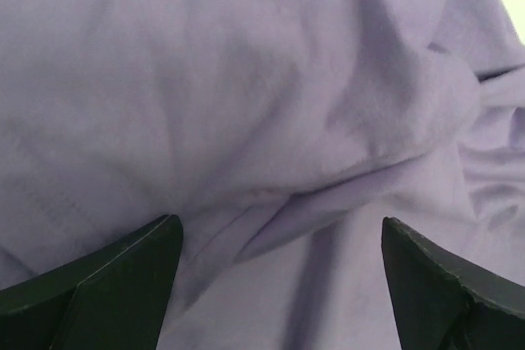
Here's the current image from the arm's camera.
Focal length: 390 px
Q: What's the straight-line gap from fingertip to the purple cloth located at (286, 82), in cm? Just the number.
A: 6
